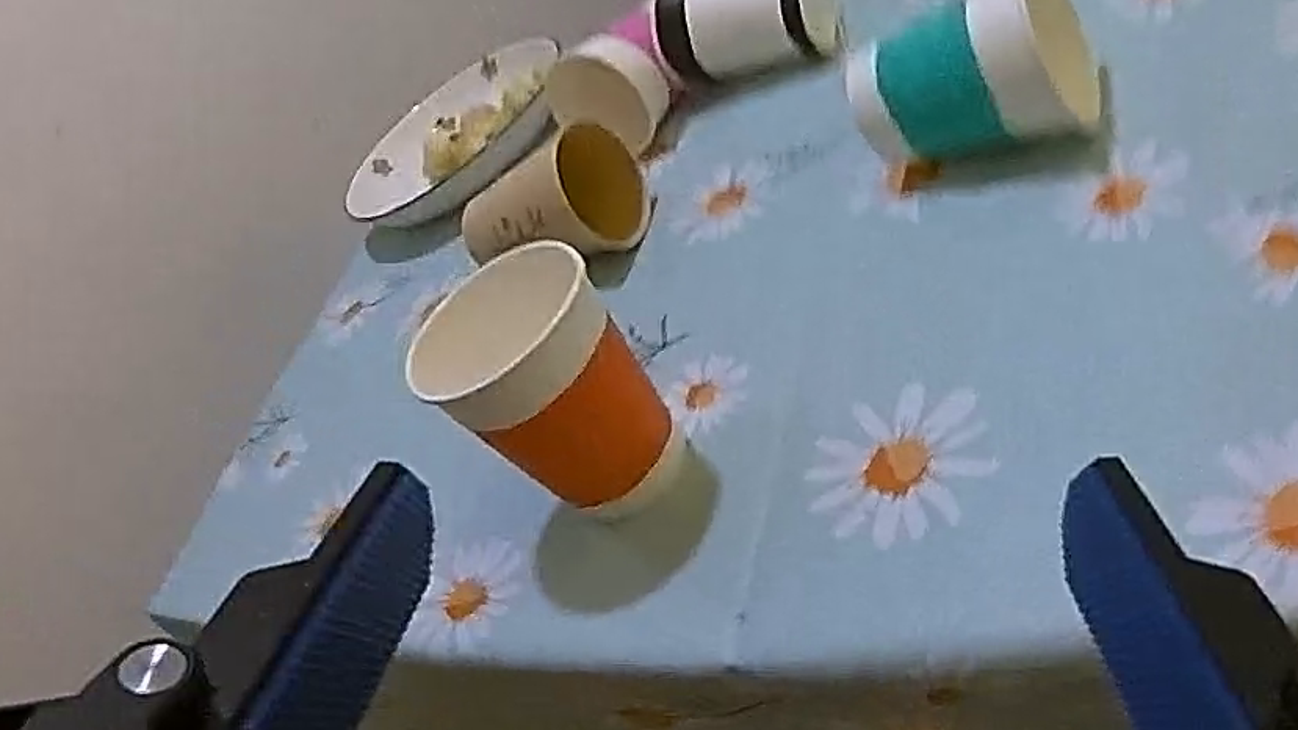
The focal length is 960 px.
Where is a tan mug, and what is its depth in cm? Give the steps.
Pixel: (581, 188)
Edges: (475, 196), (643, 183)
Size in pixels = sqrt((643 - 475)^2 + (196 - 183)^2) = 169 px
Actual size ≈ 9.2 cm
Depth = focal length * actual size / size in pixels = 960 * 9.2 / 169 = 52.3 cm
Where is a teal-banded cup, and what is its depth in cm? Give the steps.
Pixel: (990, 68)
Edges: (943, 5), (996, 147)
Size in pixels = sqrt((996 - 943)^2 + (147 - 5)^2) = 152 px
Actual size ≈ 6.1 cm
Depth = focal length * actual size / size in pixels = 960 * 6.1 / 152 = 38.5 cm
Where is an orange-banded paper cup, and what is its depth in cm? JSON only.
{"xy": [573, 430], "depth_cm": 32.0}
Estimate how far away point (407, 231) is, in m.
0.679
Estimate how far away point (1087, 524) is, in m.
0.107
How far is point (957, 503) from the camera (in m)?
0.284
